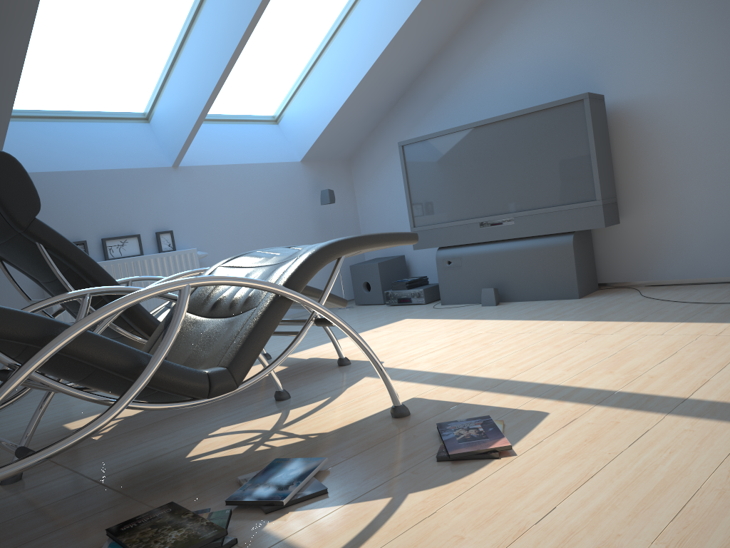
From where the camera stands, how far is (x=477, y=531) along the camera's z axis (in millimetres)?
1464

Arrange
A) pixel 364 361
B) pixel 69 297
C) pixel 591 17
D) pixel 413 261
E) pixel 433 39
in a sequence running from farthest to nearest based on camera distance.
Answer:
pixel 413 261 → pixel 433 39 → pixel 591 17 → pixel 364 361 → pixel 69 297

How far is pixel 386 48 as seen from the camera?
5286 millimetres

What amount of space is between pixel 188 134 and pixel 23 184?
267 cm

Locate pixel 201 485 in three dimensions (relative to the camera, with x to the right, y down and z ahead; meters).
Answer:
(-0.53, 0.68, 2.03)

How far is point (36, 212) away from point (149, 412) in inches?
44.9

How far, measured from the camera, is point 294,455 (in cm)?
218

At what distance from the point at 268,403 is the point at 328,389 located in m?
0.30

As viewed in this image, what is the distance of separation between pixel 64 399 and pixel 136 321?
1406 millimetres

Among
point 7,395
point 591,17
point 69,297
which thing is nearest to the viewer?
point 7,395

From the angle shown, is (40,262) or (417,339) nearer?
(40,262)

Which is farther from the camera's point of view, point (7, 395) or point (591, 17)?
point (591, 17)

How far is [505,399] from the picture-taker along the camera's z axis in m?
2.45

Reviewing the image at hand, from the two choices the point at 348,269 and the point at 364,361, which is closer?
the point at 364,361

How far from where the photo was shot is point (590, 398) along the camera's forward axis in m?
2.31

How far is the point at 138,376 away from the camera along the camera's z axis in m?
1.74

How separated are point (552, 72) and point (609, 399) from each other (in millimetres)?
3462

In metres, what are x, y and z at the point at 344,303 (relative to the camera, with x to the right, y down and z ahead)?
(-0.12, 0.17, 3.69)

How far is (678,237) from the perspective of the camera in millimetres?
4516

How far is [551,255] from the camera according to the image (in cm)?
472

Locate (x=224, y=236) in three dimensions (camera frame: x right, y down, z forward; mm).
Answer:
(-1250, -332, 5615)

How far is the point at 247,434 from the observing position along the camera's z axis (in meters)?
2.52

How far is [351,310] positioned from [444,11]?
274 cm
